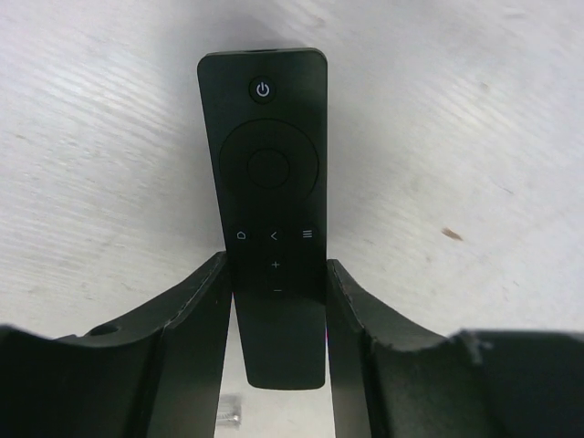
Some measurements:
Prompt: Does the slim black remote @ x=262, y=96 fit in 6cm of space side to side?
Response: yes

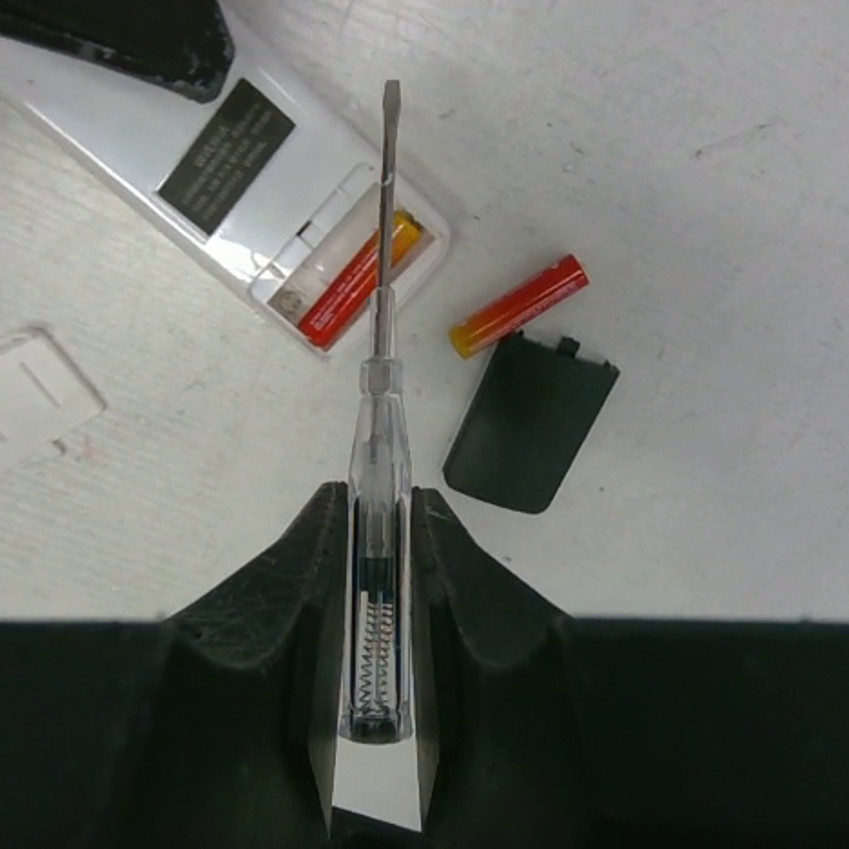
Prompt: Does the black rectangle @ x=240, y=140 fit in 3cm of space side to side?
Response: yes

